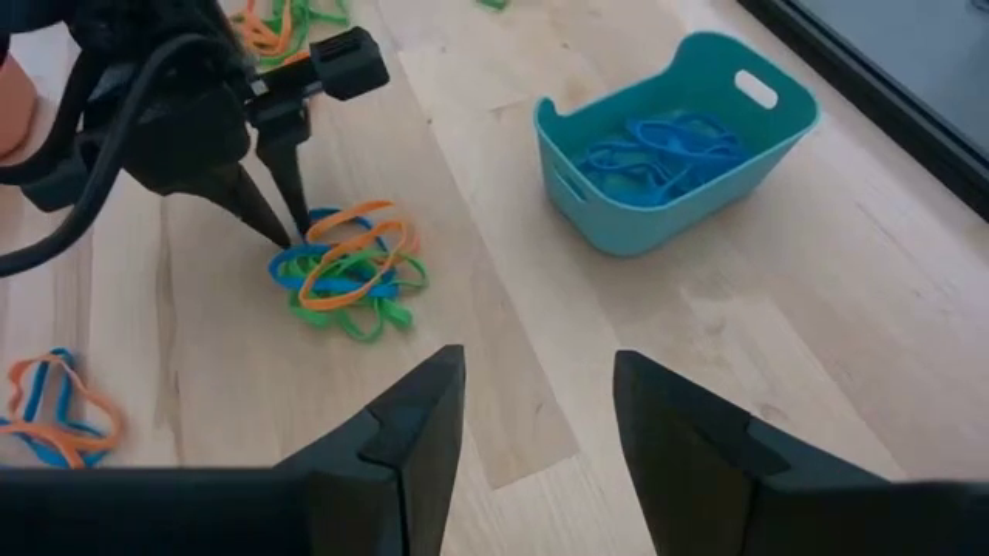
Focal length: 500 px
Question: Is the teal basket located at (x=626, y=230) left or right of the robot hand?
Answer: right

Question: how far forward along the tool axis is the teal basket relative to the finger tips
Answer: ~0.167 m

